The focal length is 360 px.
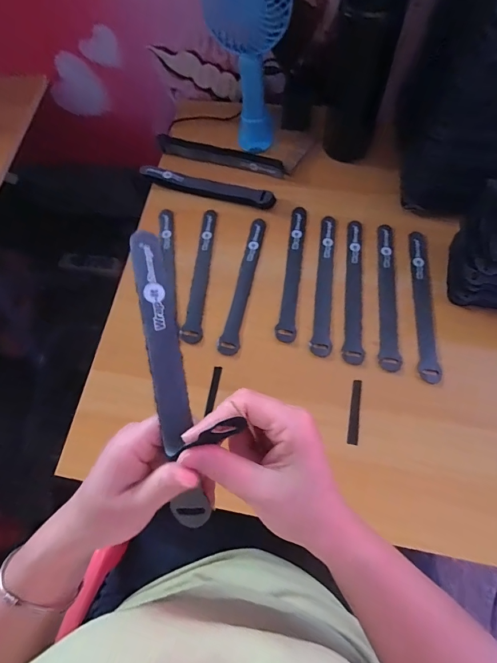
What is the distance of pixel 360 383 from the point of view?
408mm

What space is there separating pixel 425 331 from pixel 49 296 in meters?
0.99

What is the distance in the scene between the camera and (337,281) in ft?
1.50

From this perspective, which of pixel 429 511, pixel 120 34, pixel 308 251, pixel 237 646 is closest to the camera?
pixel 237 646

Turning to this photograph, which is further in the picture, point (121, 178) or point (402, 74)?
point (121, 178)

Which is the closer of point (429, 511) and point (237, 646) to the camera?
point (237, 646)

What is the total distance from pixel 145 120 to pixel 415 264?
2.970ft

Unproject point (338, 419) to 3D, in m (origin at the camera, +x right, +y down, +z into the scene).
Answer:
(0.101, 0.098, 0.399)

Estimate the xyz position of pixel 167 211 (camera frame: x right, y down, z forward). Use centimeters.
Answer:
(-11.8, -17.5, 51.9)

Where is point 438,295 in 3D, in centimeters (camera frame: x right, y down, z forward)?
(23.5, -4.5, 44.1)

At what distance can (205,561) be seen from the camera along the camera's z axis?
391 millimetres

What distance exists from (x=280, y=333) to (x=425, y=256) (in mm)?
219

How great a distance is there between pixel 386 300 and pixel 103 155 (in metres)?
0.91

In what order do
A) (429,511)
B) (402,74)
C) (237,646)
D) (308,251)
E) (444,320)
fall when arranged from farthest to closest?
(402,74) > (308,251) > (444,320) > (429,511) > (237,646)

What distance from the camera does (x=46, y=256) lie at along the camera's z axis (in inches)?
38.79

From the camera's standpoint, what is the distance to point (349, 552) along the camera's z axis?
22.0cm

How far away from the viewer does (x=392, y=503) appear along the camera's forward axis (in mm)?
384

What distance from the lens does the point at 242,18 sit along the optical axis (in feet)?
1.45

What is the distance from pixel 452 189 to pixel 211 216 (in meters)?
0.32

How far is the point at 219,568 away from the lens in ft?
1.22

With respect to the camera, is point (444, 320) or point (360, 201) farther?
point (360, 201)

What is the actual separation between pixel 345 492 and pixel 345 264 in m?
0.27

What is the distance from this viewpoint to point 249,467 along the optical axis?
210 mm
